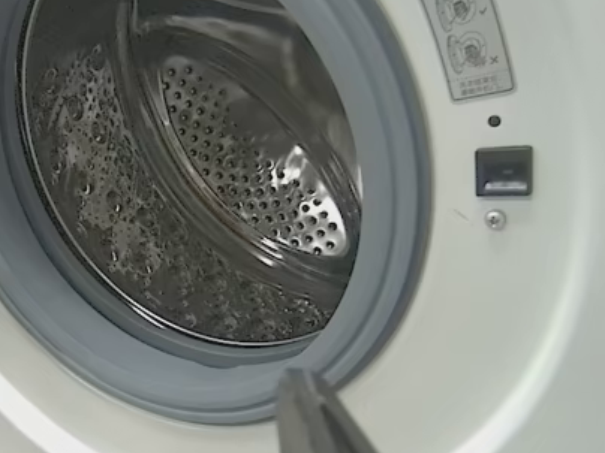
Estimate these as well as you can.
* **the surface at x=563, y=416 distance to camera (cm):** 36.2
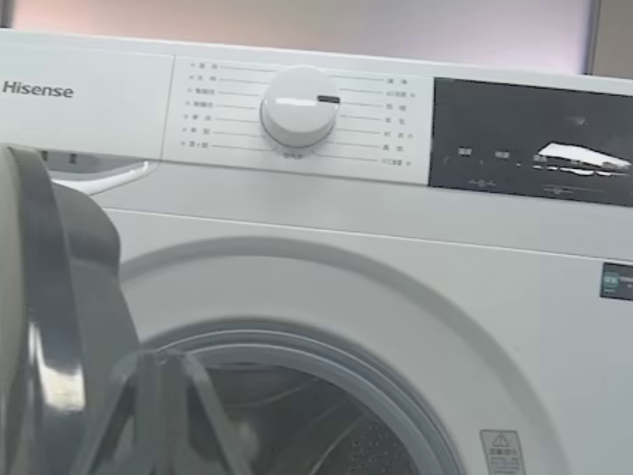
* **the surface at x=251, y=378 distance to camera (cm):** 53.4
